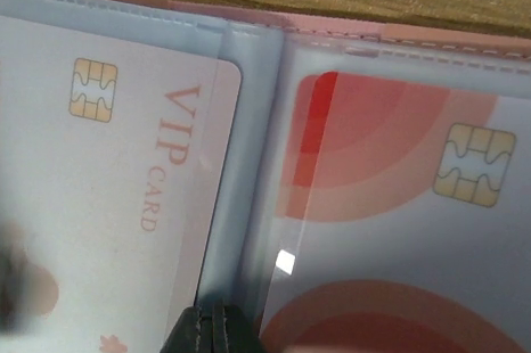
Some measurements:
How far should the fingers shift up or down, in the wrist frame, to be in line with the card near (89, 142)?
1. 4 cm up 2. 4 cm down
1. 4 cm up
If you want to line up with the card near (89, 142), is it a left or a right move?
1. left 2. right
1. left
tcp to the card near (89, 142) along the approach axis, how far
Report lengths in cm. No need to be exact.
1 cm
